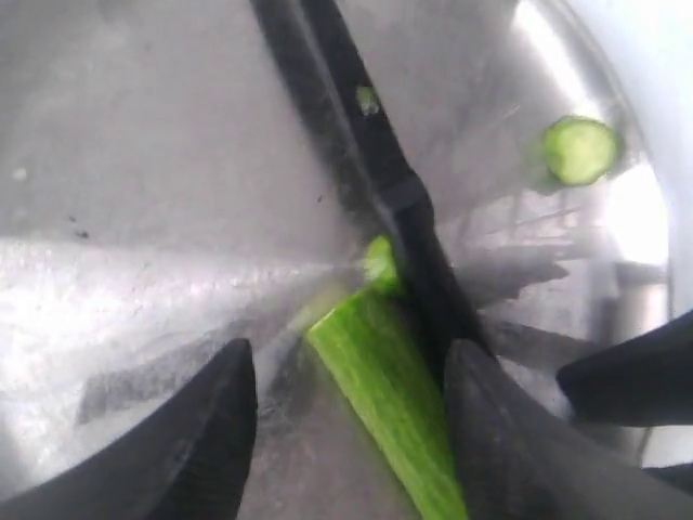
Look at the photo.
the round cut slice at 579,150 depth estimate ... 8.3 inches
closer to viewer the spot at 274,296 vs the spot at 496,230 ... the spot at 274,296
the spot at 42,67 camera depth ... 6.2 inches
